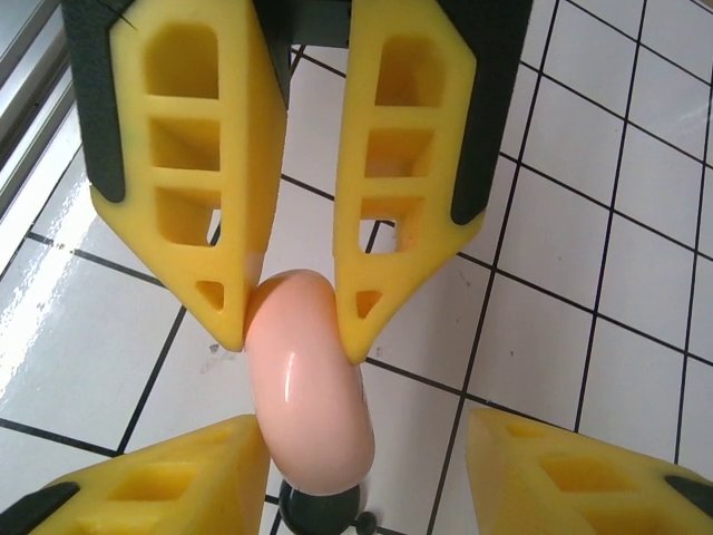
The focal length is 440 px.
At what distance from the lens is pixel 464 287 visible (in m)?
0.333

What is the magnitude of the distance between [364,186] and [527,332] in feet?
1.000

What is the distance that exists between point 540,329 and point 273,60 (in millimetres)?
317

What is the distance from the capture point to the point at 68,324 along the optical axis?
25.5cm

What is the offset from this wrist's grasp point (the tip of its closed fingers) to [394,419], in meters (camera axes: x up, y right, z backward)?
(-0.065, 0.024, -0.205)

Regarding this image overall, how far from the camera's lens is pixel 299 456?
79mm

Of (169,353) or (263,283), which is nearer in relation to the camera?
(263,283)

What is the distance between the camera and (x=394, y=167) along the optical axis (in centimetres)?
8.1

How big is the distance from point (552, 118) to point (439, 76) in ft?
1.248

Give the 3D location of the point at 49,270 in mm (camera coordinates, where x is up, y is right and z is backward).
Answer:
(1, -181, -258)

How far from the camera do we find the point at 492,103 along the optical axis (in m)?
0.068

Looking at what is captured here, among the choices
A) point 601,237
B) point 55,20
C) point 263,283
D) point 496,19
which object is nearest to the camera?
point 496,19

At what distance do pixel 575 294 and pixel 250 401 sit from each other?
27.0cm

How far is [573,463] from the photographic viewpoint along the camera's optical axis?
0.069 metres

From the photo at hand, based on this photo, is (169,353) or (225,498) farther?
(169,353)

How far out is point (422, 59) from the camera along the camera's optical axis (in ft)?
0.225

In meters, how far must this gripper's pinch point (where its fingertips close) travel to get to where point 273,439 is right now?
0.022

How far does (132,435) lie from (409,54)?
26.3cm

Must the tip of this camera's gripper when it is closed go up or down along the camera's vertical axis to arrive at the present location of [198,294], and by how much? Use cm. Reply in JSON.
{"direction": "up", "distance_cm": 3.0}

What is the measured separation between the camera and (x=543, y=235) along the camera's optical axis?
14.34 inches

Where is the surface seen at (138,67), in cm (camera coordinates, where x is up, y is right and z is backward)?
(3.1, -3.2, -6.5)

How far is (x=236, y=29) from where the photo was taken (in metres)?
0.064

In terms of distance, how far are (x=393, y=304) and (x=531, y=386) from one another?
29.4 centimetres

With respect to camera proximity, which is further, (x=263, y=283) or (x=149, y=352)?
(x=149, y=352)

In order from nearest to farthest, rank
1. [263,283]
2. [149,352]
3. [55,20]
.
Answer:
[263,283] → [149,352] → [55,20]

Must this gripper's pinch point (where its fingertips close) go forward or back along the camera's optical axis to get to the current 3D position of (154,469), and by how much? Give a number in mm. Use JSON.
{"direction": "back", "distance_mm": 23}

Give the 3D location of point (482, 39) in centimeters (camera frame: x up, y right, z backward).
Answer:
(3.4, 1.9, -6.5)
